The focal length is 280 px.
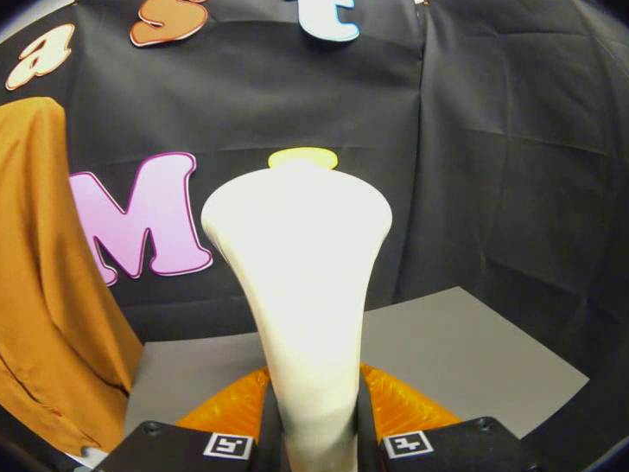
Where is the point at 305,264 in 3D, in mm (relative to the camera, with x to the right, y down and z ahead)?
(-4, 12, 109)

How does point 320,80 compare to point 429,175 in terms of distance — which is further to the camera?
point 429,175

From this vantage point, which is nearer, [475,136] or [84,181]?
[84,181]

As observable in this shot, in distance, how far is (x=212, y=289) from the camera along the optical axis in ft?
2.110

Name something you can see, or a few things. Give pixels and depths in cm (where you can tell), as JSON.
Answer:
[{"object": "orange shirt", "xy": [11, 269]}, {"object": "grey table", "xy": [469, 355], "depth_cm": 27.0}, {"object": "white garment steamer", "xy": [301, 269], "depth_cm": 10.8}]

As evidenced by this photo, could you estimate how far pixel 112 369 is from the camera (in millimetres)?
219

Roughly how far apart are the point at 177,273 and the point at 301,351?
0.588m

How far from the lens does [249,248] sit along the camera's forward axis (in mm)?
109

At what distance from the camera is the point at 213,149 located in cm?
58.3

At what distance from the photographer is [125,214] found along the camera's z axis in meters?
0.511

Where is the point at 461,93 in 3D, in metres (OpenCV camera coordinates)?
(0.417, -0.473, 0.633)

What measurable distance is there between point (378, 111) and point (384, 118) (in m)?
0.027

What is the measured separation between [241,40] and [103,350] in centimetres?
74.0

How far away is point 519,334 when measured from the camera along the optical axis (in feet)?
0.932

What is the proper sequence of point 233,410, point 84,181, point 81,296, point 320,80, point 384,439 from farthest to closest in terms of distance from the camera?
point 320,80
point 84,181
point 81,296
point 233,410
point 384,439

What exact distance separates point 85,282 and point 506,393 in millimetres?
451

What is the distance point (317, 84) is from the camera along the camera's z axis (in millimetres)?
613

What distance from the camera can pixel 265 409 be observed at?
0.089 metres
